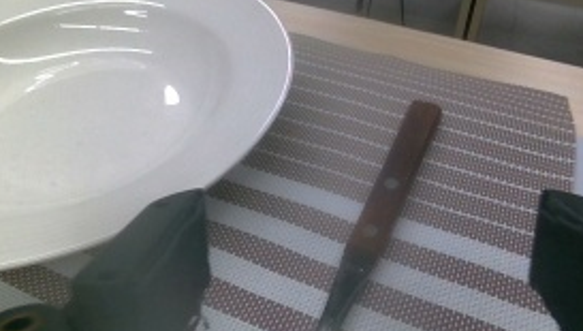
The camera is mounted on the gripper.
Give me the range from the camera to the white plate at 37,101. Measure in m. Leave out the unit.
0.247
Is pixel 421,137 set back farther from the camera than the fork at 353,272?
yes
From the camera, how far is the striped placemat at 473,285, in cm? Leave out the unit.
16.3
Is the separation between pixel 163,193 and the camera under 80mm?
no
